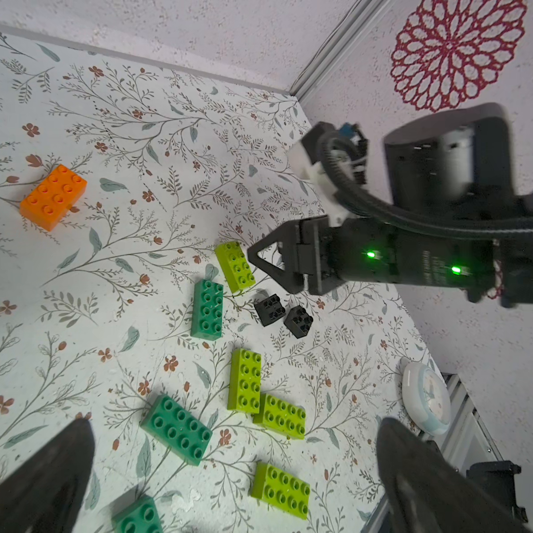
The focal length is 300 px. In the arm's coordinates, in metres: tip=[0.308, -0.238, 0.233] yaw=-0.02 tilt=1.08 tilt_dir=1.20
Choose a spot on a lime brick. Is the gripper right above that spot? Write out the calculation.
Lime brick: at (279, 489)
Where the gripper would land: (101, 439)
Error right in the picture ≈ 0.185 m
Error up in the picture ≈ -0.045 m
Picture right, in the arm's axes = (cos(yaw), sin(yaw)) = (cos(-0.02), sin(-0.02)) = (1.000, -0.020)
Picture up, in the arm's axes = (-sin(yaw), cos(yaw)) = (0.020, 1.000)
Move = error right × picture right + error up × picture up = 0.185 × (1.000, -0.020) + (-0.045) × (0.020, 1.000) = (0.184, -0.049) m
New position = tip + move = (0.308, -0.238) + (0.184, -0.049) = (0.492, -0.287) m
Length of the move = √(0.184² + (-0.049)²) = 0.190 m
Lined up (within 0.02 m)? 0.190 ≥ 0.02, so no
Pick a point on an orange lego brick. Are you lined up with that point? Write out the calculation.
Orange lego brick: at (48, 202)
Where the gripper would land: (101, 439)
Error right in the picture ≈ -0.095 m
Error up in the picture ≈ 0.196 m
Picture right, in the arm's axes = (cos(yaw), sin(yaw)) = (cos(-0.02), sin(-0.02)) = (1.000, -0.020)
Picture up, in the arm's axes = (-sin(yaw), cos(yaw)) = (0.020, 1.000)
Move = error right × picture right + error up × picture up = -0.095 × (1.000, -0.020) + 0.196 × (0.020, 1.000) = (-0.091, 0.198) m
New position = tip + move = (0.308, -0.238) + (-0.091, 0.198) = (0.217, -0.040) m
Length of the move = √((-0.091)² + 0.198²) = 0.218 m
Lined up (within 0.02 m)? 0.218 ≥ 0.02, so no
